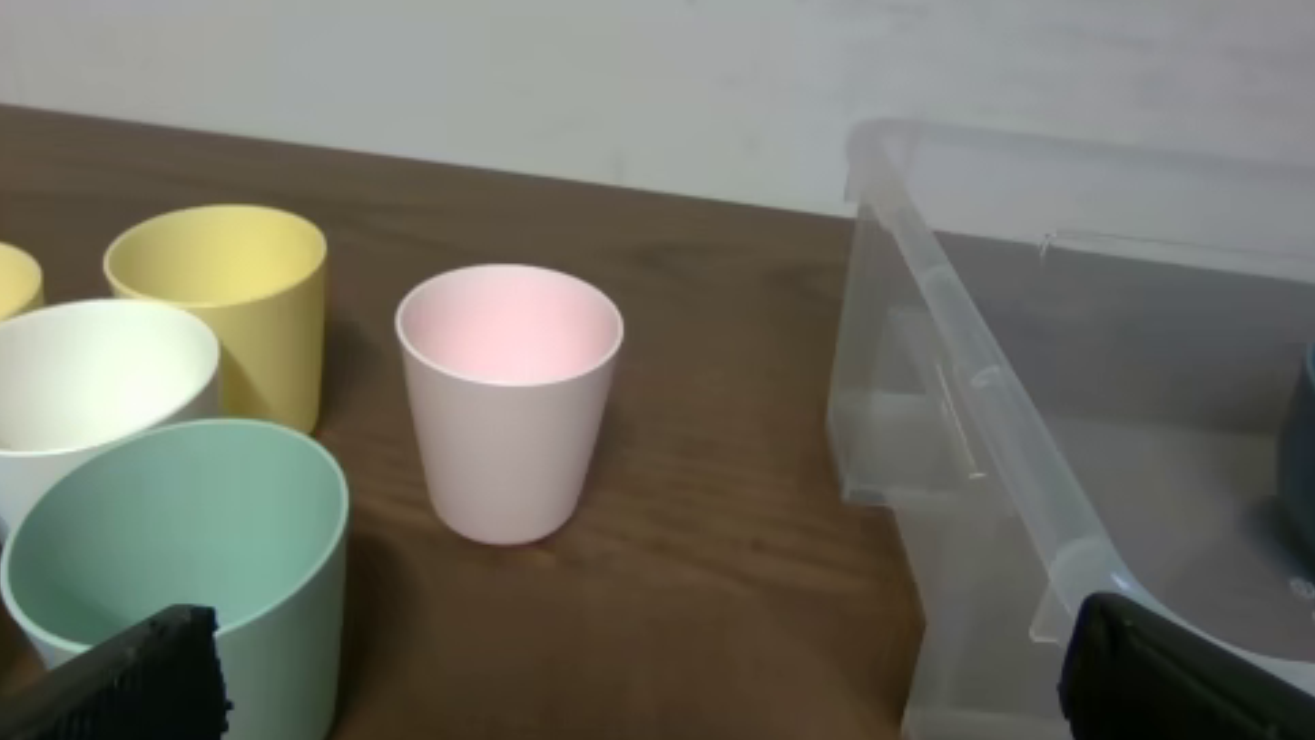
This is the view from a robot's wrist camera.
Input: Does nudging the green cup at (194, 518) on its left side, as the camera sees it, move it farther or closer, relative to the pink cup at (507, 330)?
Output: Closer
Input: A lid slides in horizontally and hides the white cup at (91, 371) only after hiding the pink cup at (507, 330). From which side of the image does it enter: right or left?
Output: Right
